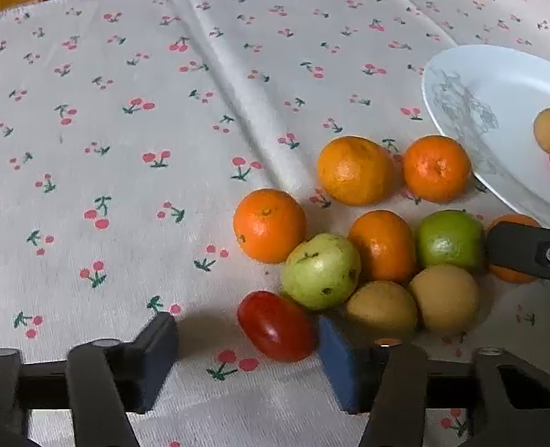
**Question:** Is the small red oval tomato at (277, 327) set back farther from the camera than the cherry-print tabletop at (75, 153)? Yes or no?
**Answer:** No.

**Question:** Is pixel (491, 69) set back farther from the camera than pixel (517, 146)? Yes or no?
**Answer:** Yes.

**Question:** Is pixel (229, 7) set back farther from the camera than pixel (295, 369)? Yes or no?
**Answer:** Yes.

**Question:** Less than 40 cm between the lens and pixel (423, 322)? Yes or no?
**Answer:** Yes.

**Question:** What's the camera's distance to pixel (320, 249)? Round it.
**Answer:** About 16 cm.

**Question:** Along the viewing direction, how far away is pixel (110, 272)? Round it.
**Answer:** About 18 cm.

